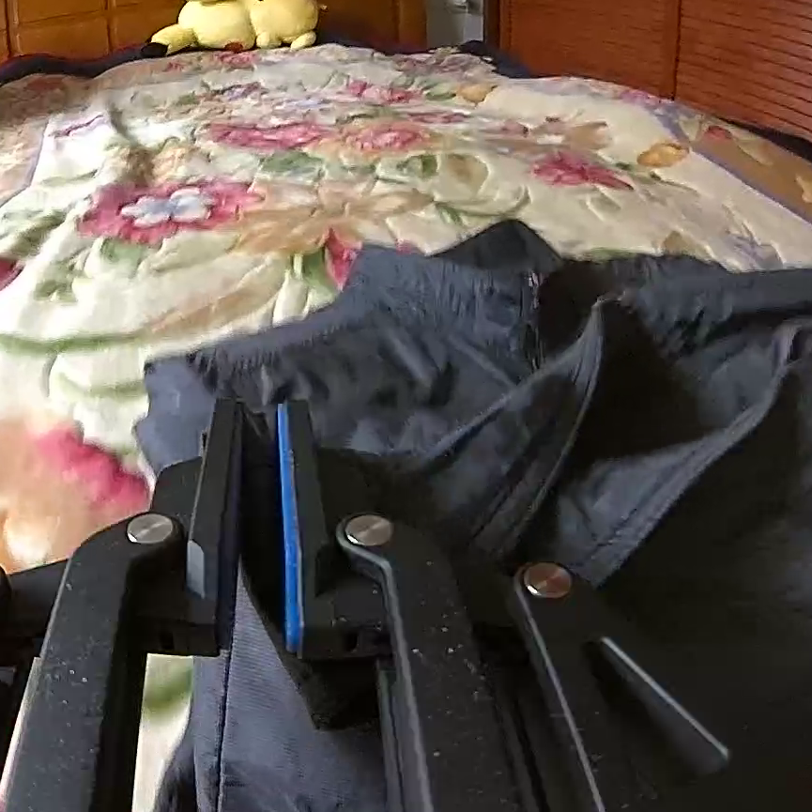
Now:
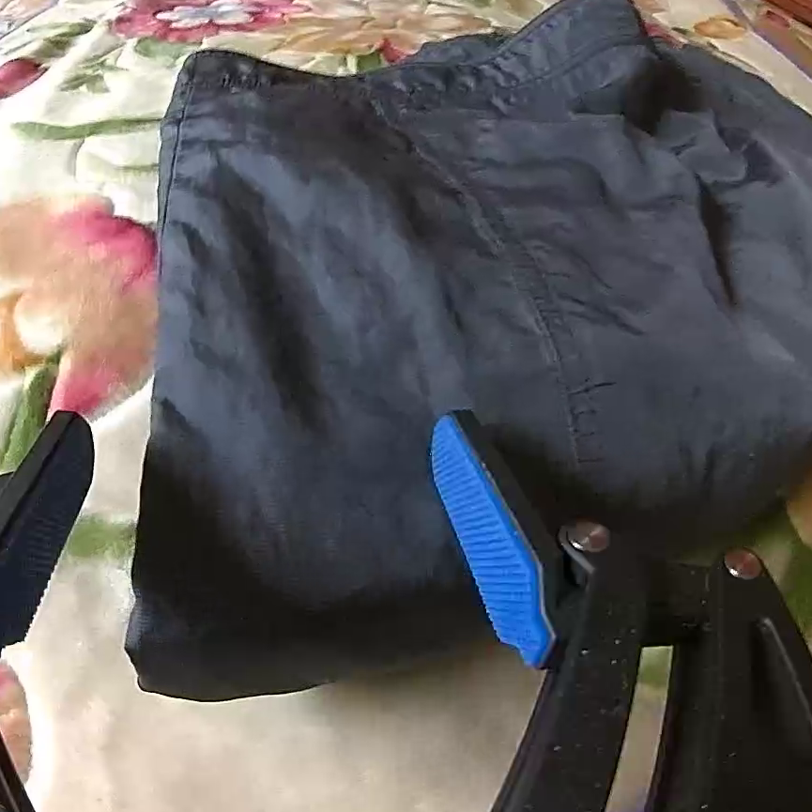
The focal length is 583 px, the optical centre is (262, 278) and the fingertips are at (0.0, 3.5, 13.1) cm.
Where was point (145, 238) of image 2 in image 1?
[108, 463]
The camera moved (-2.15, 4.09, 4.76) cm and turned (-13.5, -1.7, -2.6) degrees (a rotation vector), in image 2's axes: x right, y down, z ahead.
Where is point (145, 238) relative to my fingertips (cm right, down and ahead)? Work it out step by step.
Match in image 1: (108, 463)
Lens distortion: too large to triangulate
Estimated depth ~ 25.4 cm
Right of the camera = (x - centre x) * depth / focal length = (145 - 262) * 25.4 / 583 = -5.1 cm
Down from the camera = (y - centre y) * depth / focal length = (238 - 278) * 25.4 / 583 = -1.7 cm
Offset = (right, down, depth) - fingertips = (-5.1, -1.7, 25.4) - (0.0, 3.5, 13.1) = (-5.1, -5.2, 12.3) cm
Is that point where the fingertips would close? no
